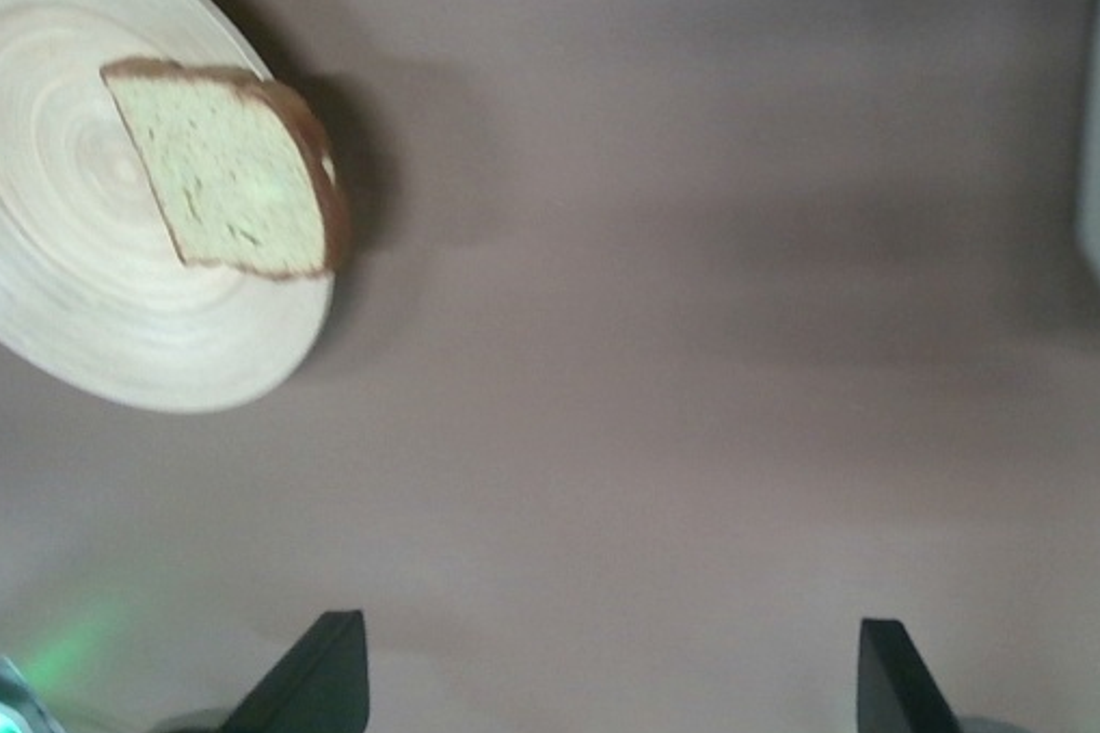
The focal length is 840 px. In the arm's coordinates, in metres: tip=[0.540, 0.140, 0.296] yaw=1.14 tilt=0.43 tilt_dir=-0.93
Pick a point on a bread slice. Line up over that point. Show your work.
Bread slice: at (230, 143)
Spot straight below the gripper: (774, 171)
Gap right in the picture ≈ -0.268 m
Gap up in the picture ≈ 0.018 m
Picture right, in the arm's axes = (cos(yaw), sin(yaw)) = (cos(1.14), sin(1.14)) = (0.418, 0.909)
Picture up, in the arm's axes = (-sin(yaw), cos(yaw)) = (-0.909, 0.418)
Move = gap right × picture right + gap up × picture up = -0.268 × (0.418, 0.909) + 0.018 × (-0.909, 0.418) = (-0.128, -0.236) m
Goal = tip + move = (0.540, 0.140) + (-0.128, -0.236) = (0.412, -0.096) m
Length of the move = √((-0.128)² + (-0.236)²) = 0.268 m
Lined up to begin with (within 0.02 m)? 0.268 ≥ 0.02, so no
